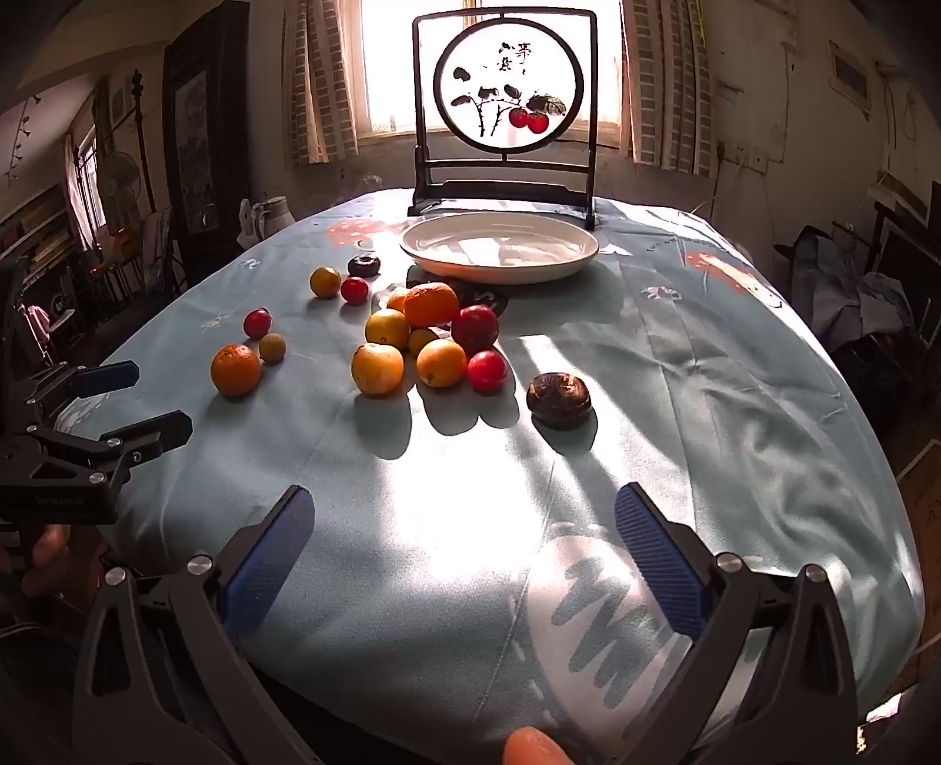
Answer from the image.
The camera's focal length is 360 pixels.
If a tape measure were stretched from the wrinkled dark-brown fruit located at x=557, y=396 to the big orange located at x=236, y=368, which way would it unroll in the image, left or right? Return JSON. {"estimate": "left"}
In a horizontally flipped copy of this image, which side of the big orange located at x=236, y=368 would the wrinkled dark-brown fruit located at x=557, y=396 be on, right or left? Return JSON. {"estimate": "left"}
